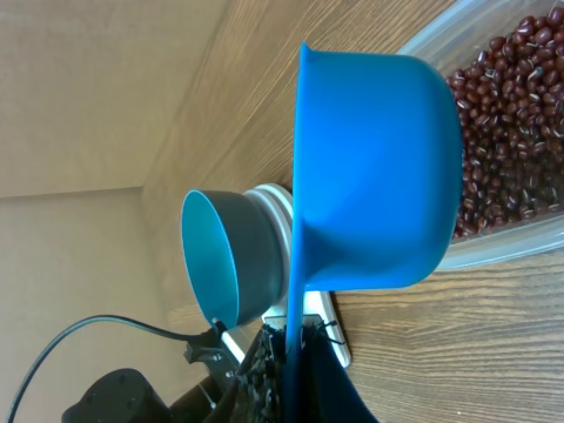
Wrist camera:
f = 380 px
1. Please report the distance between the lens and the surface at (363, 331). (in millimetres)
372 mm.
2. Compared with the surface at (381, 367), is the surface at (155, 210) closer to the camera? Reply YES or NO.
NO.
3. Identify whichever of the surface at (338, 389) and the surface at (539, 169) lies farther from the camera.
The surface at (539, 169).
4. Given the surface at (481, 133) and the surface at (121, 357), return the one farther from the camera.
The surface at (121, 357).
